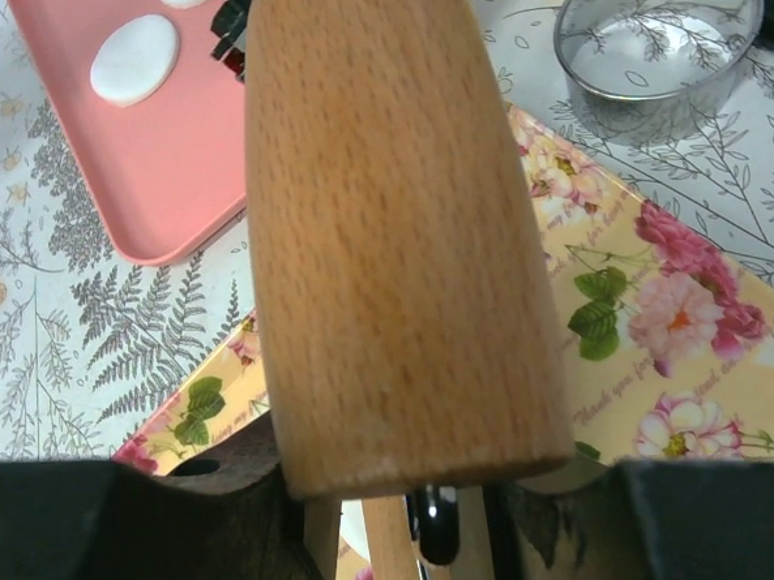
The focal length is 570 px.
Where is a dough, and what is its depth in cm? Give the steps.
Position in the image: (136, 58)
Opposite edges: (99, 95), (171, 23)
Span in the image = sqrt((171 - 99)^2 + (95 - 23)^2) = 102 px
Physical span: about 6.2 cm
Distance = focal length * physical span / span in the image = 570 * 6.2 / 102 = 34.6 cm
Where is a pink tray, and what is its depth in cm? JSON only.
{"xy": [158, 150], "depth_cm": 31.9}
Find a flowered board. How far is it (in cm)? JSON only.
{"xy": [712, 374], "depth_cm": 19.8}
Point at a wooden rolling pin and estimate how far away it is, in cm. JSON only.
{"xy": [409, 316], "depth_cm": 6.6}
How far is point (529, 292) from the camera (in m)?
0.073
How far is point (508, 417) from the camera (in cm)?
6.6
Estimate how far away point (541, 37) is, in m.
0.260
